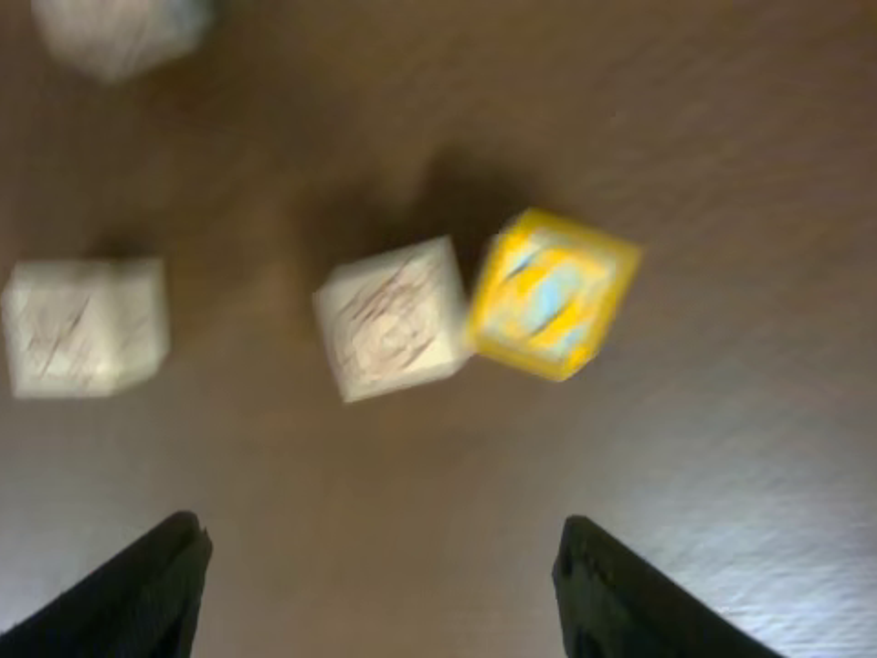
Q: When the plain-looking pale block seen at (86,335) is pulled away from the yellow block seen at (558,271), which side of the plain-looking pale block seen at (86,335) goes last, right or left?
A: right
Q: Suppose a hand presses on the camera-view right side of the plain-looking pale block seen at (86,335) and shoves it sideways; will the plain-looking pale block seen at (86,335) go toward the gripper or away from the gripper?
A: away from the gripper
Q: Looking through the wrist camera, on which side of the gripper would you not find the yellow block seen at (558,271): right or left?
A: left
